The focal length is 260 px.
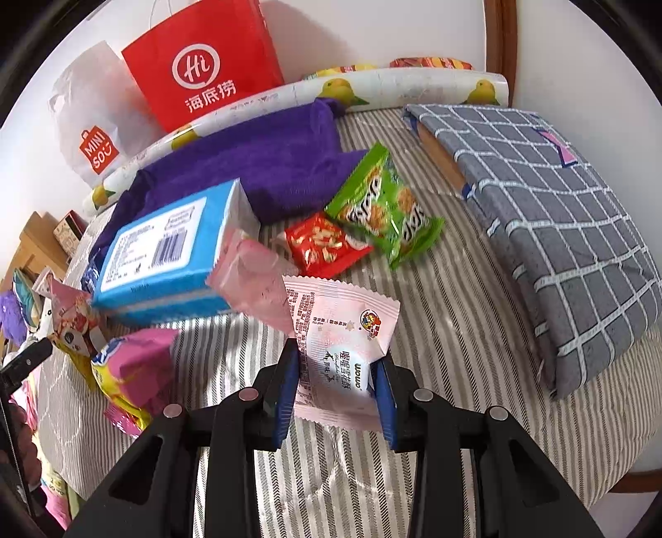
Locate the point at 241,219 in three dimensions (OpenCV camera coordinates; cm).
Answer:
(-7.1, -4.6, 17.7)

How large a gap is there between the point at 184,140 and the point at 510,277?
1.497 feet

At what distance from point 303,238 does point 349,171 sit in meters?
0.065

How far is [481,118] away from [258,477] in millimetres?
412

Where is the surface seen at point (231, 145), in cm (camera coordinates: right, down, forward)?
(-15.9, -20.5, 32.2)

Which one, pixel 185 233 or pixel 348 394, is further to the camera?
pixel 185 233

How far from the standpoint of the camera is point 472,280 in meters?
0.166

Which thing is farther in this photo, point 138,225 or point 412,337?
point 138,225

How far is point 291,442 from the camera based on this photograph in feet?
0.427

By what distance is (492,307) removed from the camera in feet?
0.496

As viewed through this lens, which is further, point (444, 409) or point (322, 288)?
point (322, 288)

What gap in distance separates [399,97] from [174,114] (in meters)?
0.378

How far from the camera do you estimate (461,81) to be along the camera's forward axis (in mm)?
269

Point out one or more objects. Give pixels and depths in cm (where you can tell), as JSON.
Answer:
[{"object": "grey checked cushion", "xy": [559, 232]}, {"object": "green bag", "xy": [383, 207], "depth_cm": 15.4}, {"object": "pale pink snack packet", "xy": [335, 339], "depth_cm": 10.4}, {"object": "red packet", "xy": [325, 244], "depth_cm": 17.5}]

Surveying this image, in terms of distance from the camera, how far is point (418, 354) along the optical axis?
14.6 centimetres

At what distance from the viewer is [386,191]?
0.500 ft

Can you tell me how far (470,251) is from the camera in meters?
0.178

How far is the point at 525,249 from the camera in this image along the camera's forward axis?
0.130 metres
